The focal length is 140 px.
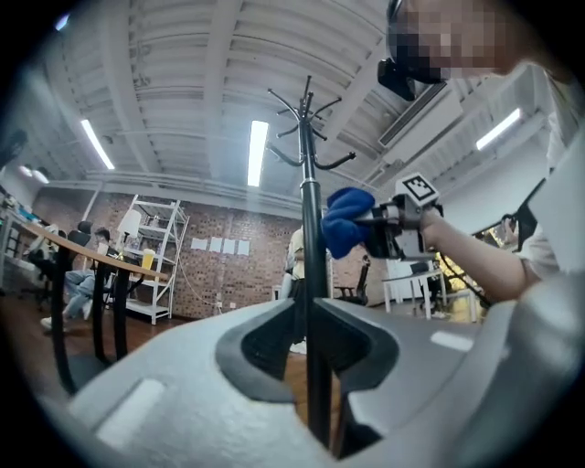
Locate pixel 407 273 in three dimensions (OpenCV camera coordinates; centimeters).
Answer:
(301.7, 116.6, 310.3)

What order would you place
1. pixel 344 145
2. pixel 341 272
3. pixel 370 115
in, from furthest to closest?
pixel 341 272
pixel 344 145
pixel 370 115

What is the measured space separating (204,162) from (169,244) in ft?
5.462

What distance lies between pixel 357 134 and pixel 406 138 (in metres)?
0.738

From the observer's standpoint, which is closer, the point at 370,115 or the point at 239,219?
the point at 370,115

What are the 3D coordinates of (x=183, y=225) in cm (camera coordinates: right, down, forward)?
(-215.5, -11.8, 215.0)

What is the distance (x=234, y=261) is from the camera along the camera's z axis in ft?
7.587

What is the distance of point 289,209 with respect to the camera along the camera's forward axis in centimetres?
315.5

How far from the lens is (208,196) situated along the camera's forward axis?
253.8 cm

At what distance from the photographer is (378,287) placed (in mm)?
3325

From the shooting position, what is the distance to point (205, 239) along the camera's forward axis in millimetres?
2249

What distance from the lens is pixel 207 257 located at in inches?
85.00

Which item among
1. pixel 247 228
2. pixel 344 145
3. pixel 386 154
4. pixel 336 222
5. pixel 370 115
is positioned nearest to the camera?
pixel 336 222

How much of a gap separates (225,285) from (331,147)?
2.937 meters

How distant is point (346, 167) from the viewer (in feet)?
7.969

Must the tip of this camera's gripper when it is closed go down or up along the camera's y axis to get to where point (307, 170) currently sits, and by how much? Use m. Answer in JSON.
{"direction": "up", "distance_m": 0.224}

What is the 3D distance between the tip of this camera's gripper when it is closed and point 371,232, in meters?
0.191

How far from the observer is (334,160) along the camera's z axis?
2.280 m

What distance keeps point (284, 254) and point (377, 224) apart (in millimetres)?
2580

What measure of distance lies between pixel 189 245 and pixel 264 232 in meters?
1.449

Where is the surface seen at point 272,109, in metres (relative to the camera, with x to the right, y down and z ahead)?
(-0.333, -1.651, 1.470)

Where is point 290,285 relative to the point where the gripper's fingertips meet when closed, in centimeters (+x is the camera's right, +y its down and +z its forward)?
(-9.1, 55.9, 137.7)

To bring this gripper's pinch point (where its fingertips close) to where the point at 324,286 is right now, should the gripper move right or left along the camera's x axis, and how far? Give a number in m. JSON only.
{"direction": "right", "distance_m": 0.045}

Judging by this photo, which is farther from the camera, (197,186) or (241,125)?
(197,186)

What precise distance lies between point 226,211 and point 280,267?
157.0 cm

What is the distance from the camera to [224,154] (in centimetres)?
207.9

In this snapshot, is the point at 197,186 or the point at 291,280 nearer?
the point at 291,280
